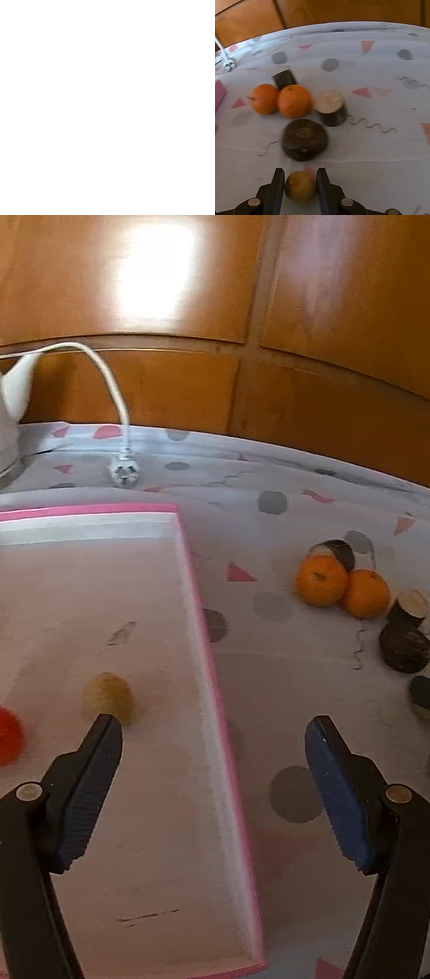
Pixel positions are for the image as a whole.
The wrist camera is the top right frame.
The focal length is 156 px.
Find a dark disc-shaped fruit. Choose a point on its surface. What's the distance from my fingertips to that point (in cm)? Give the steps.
Where the fingertips would meet: pixel (301, 173), depth ≈ 12.9 cm
Dark disc-shaped fruit: pixel (305, 139), depth ≈ 13.3 cm
Forward = object depth - fingertip depth = 13.3 - 12.9 = 0.4 cm
Right of the fingertips ≈ 0.4 cm
Down from the fingertips ≈ -2.9 cm
Straight-line distance = √(forward² + right² + down²) = √(0.4² + 0.4² + (-2.9)²) = 3.0 cm
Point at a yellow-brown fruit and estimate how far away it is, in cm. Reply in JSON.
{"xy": [300, 187], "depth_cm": 9.9}
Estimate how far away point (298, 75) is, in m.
0.236
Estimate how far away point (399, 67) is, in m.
0.192
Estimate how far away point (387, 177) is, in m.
0.112
